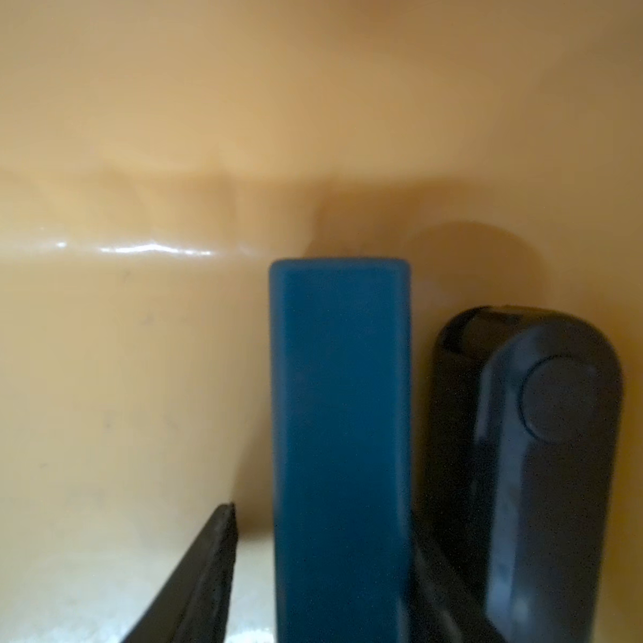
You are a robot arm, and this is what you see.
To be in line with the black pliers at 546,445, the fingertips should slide 2 inches to the right.
